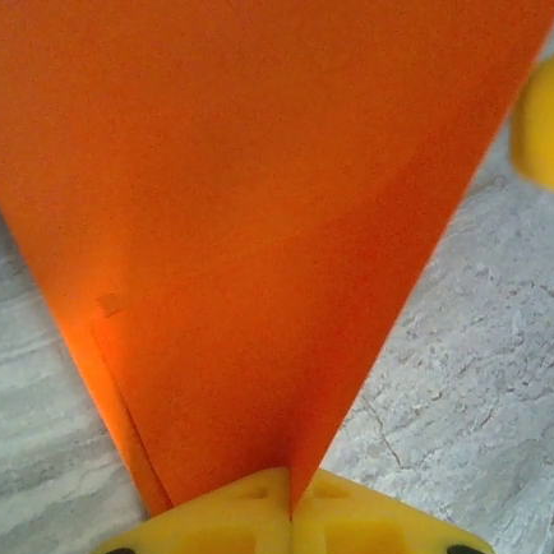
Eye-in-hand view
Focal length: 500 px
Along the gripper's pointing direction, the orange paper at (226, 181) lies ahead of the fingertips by 1.7 cm.
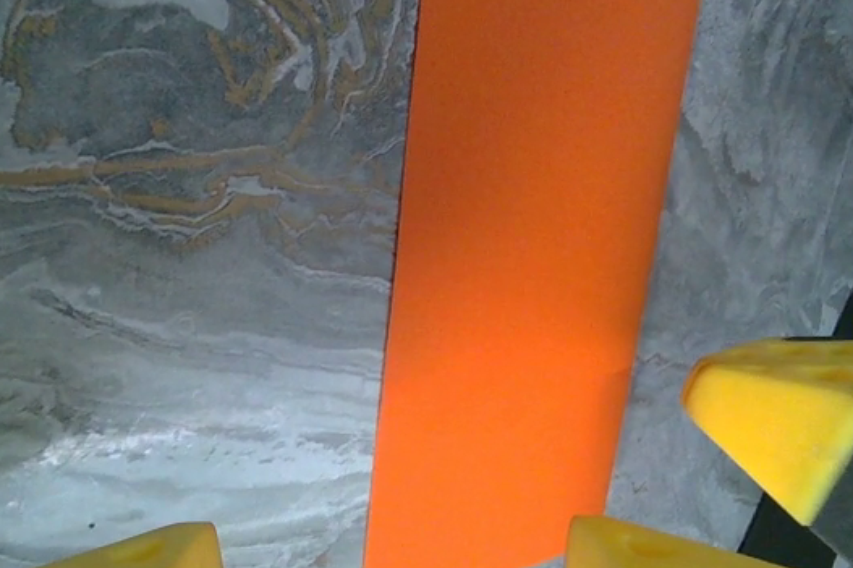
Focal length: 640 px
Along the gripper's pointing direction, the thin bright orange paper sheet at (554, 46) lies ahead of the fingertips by 9.5 cm.
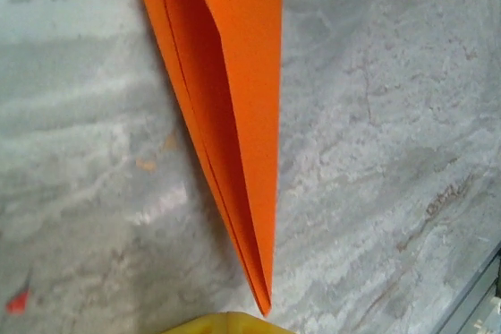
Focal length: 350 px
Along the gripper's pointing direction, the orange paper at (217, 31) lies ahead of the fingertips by 1.1 cm.
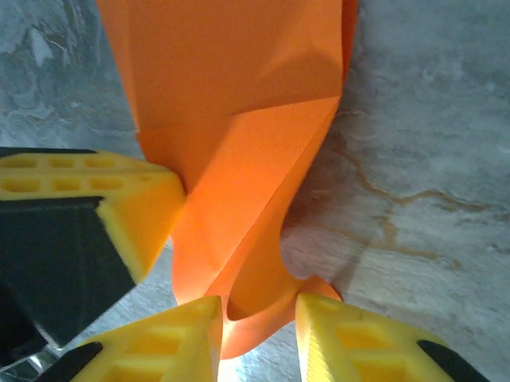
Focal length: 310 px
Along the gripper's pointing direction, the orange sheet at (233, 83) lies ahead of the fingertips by 3.4 cm.
